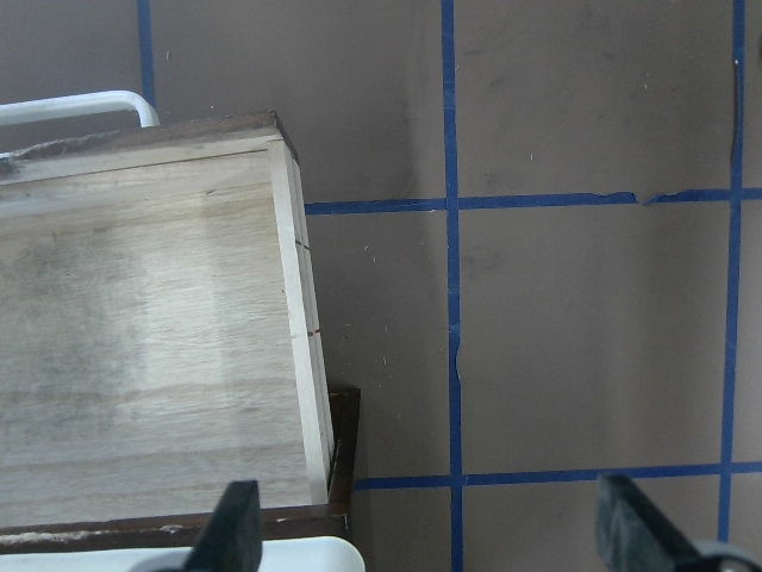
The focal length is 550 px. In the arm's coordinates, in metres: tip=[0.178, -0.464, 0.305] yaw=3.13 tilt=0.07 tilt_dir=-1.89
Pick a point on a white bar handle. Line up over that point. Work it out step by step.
White bar handle: pixel (56, 107)
Going straight down, the gripper lands at: (393, 341)
Gap right in the picture ~ -0.193 m
Gap up in the picture ~ 0.158 m
Picture right, in the arm's axes = (cos(yaw), sin(yaw)) = (cos(3.13), sin(3.13)) = (-1.000, 0.012)
Picture up, in the arm's axes = (-sin(yaw), cos(yaw)) = (-0.012, -1.000)
Move = gap right * picture right + gap up * picture up = -0.193 * (-1.000, 0.012) + 0.158 * (-0.012, -1.000) = (0.191, -0.160) m
New position = tip + move = (0.178, -0.464) + (0.191, -0.160) = (0.369, -0.624) m
Length of the move = sqrt(0.191**2 + (-0.160)**2) = 0.249 m
Lined up before the move (within 0.02 m)? 0.249 >= 0.02, so no
